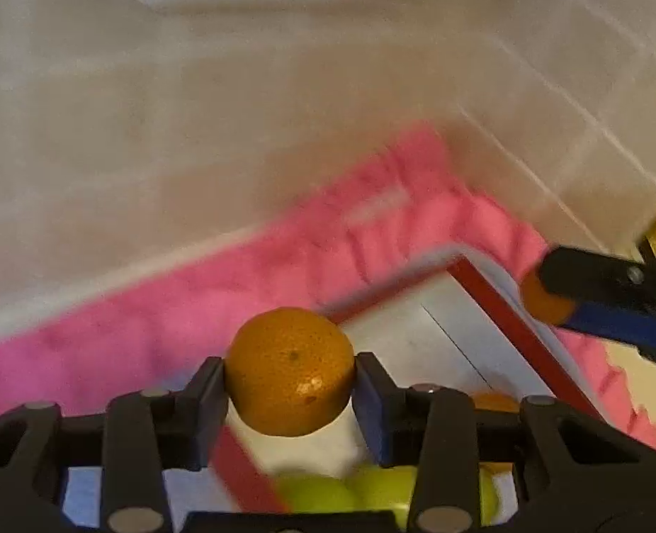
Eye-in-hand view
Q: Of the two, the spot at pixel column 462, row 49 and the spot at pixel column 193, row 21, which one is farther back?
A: the spot at pixel column 462, row 49
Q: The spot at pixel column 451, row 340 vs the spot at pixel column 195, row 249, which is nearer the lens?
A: the spot at pixel column 195, row 249
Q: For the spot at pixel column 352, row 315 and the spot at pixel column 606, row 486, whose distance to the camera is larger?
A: the spot at pixel column 352, row 315
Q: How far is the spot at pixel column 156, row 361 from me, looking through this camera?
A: about 31.2 centimeters
